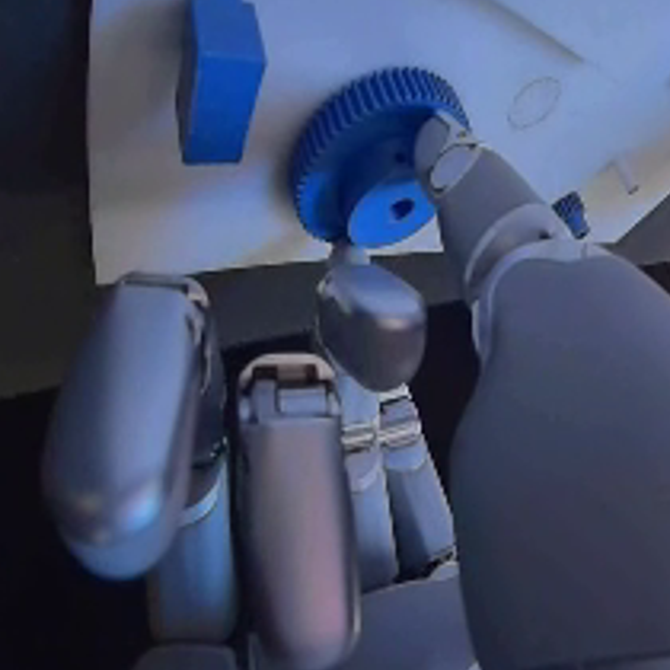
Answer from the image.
**How far does the spot at pixel <378, 103> lie from the point of view of this shot? Round it.**
About 0.11 metres

**how far away is the spot at pixel <658, 154> from the camera in this shot
Round it.**
About 0.21 metres

**Which of the spot at pixel <505, 141> and the spot at pixel <256, 78> is at the greater distance from the camera?**
The spot at pixel <505, 141>

**The spot at pixel <272, 244> to the spot at pixel <505, 141>, how far? Round it.**
About 0.10 metres

